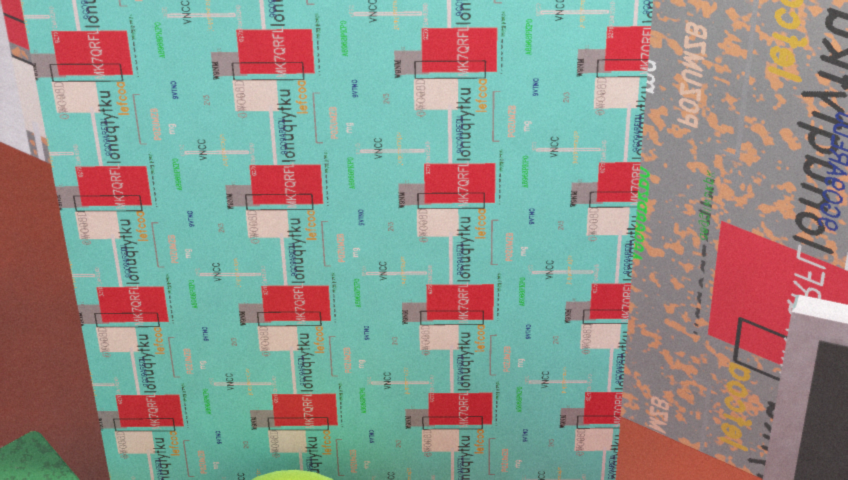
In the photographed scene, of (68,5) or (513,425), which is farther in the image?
(513,425)

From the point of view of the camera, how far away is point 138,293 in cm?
71.7

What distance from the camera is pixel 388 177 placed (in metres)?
0.68

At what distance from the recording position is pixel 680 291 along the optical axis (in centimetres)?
100.9

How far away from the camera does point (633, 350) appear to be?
105.5 cm

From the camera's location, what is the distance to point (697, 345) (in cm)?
102.7

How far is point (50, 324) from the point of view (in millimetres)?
877

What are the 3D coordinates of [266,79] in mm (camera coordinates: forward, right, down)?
(650, -48, -49)

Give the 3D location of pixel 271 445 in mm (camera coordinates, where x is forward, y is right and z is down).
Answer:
(773, -55, 74)

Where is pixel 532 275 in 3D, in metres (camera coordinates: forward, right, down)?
(0.710, 0.036, 0.012)

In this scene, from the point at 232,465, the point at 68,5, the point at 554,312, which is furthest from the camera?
the point at 232,465

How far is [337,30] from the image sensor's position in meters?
0.64

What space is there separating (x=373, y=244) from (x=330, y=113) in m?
0.06

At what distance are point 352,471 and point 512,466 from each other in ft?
0.19

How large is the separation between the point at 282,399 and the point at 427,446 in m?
0.06

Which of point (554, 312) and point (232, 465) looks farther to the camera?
point (232, 465)

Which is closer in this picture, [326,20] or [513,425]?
[326,20]

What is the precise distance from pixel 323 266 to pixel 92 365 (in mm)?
95

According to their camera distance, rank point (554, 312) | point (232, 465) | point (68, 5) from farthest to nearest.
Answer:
point (232, 465), point (554, 312), point (68, 5)

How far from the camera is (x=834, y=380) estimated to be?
2.024ft

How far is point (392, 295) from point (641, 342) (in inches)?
13.86

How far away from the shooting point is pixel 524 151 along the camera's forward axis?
26.40 inches
